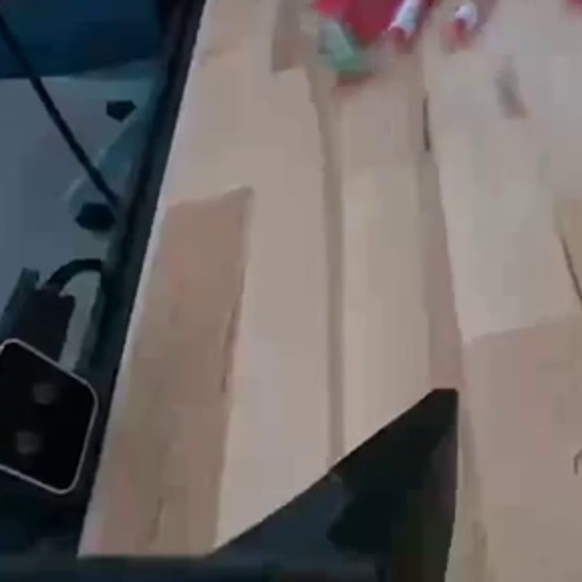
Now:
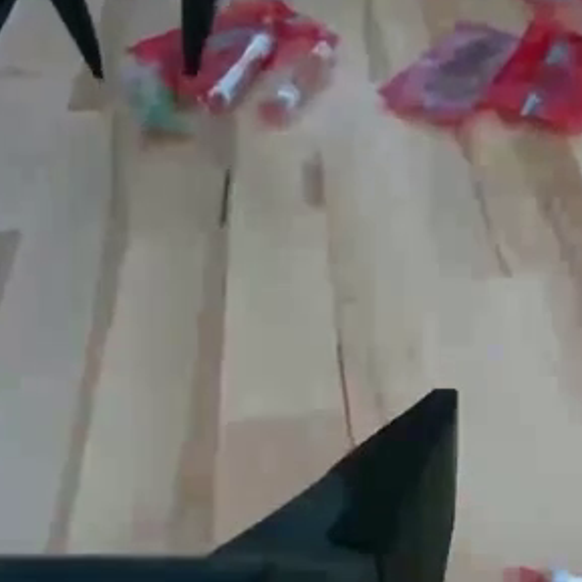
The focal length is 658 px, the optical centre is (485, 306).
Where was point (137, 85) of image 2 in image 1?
[323, 36]
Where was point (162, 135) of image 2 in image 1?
[355, 78]
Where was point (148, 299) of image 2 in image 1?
[373, 232]
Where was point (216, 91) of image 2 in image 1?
[395, 25]
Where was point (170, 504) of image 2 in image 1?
hidden
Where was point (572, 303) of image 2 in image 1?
out of view
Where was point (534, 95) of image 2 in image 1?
out of view
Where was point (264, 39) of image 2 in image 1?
out of view
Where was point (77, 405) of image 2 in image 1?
[330, 337]
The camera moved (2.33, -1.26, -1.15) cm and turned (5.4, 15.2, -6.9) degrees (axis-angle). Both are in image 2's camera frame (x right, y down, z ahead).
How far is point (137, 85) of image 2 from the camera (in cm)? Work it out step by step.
Match in image 1: (323, 36)
Lens distortion: small
With the camera's turn undone = (323, 36) rotated by (-5.4, -15.2, 6.9) degrees = (164, 54)
Parallax in y = 54 - 85 = -31 px
Pixels from centre = 54 - 306 = -252 px
Depth = (focal length · move down - pixels from centre · move ahead) / parallax = (658 · (-1.26) - (-252) · (-1.15)) / (-31) = (-829.08 - 289.8) / (-31) = -1118.88 / (-31) = 36.1 cm
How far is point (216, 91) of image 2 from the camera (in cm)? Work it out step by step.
Match in image 1: (395, 25)
Lens distortion: small
With the camera's turn undone = (395, 25) rotated by (-5.4, -15.2, 6.9) degrees = (246, 60)
Parallax in y = 60 - 91 = -31 px
Pixels from centre = 60 - 306 = -246 px
Depth = (focal length · move down - pixels from centre · move ahead) / parallax = (658 · (-1.26) - (-246) · (-1.15)) / (-31) = (-829.08 - 282.9) / (-31) = -1111.98 / (-31) = 35.9 cm
